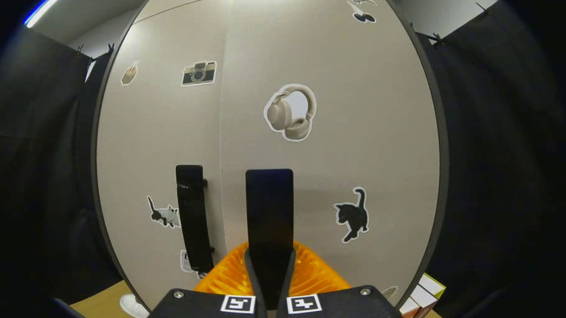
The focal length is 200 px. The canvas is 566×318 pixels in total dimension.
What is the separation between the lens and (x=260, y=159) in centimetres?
18.2

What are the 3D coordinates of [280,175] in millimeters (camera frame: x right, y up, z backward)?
(-2, -12, -128)

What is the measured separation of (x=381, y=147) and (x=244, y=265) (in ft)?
0.558

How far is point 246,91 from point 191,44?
0.448 ft

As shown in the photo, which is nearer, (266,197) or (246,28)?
(266,197)

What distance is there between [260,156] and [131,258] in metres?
0.277

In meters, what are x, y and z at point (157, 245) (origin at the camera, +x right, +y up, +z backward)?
(-0.162, -0.132, -0.200)

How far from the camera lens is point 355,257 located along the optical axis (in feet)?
0.584

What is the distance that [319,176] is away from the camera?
0.596 feet

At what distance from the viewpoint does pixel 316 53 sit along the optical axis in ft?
0.615

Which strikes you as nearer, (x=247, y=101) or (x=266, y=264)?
(x=266, y=264)

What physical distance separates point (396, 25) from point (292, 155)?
275 mm

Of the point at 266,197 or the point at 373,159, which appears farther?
the point at 373,159

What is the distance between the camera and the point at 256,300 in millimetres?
69

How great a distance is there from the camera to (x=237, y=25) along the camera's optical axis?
19.0cm

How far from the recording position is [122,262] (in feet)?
0.658

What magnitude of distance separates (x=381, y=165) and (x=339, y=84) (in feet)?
0.338

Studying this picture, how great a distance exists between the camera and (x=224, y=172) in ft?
0.593

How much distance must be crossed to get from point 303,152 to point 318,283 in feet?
0.416

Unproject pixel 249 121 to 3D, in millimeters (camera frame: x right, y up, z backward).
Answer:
(-32, 41, -184)

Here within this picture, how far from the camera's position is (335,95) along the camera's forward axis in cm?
18.5
